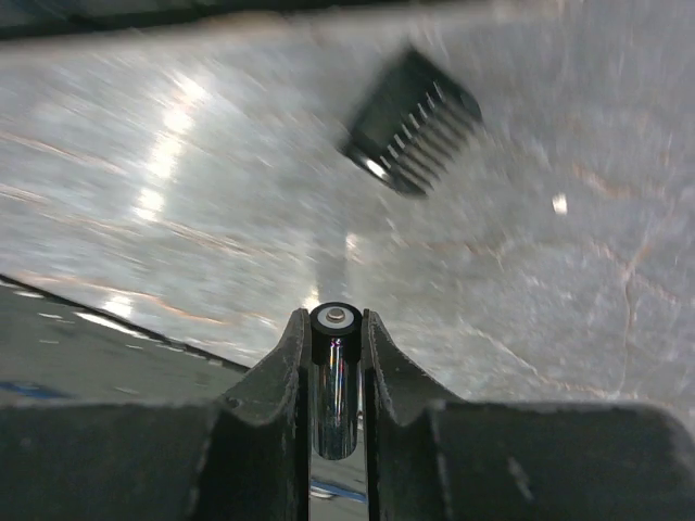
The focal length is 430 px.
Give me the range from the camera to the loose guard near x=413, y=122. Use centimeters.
About 17.0 cm.
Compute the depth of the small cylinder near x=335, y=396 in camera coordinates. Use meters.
It's about 0.133 m away.
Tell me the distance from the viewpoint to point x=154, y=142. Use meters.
It's 0.180 m away.
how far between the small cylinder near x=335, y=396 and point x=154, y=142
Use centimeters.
Roughly 13.0 cm.
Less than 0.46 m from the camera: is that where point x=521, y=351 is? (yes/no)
yes
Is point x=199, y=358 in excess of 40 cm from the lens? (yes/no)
no
